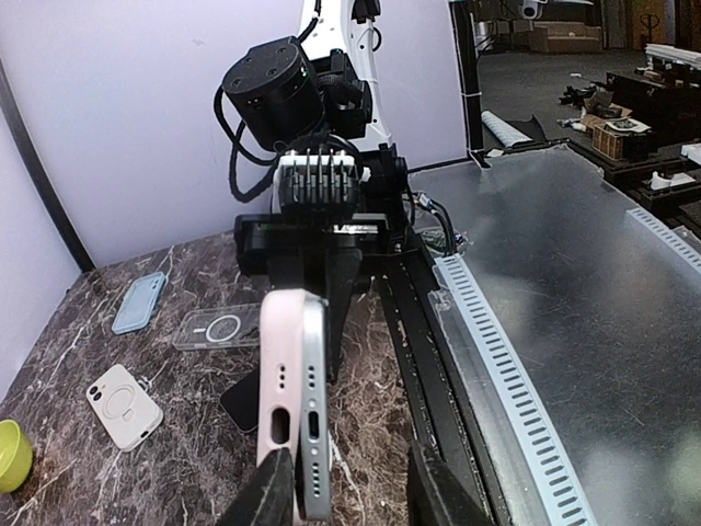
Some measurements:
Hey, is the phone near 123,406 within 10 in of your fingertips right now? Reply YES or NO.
NO.

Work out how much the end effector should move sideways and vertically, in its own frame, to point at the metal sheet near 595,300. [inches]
Right 12.3 in, down 4.5 in.

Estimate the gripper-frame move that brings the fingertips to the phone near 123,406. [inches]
Left 11.3 in, down 9.7 in, forward 9.2 in.

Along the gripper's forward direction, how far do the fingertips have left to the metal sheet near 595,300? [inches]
11.1 in.

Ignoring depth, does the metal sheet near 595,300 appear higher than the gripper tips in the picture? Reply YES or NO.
YES.

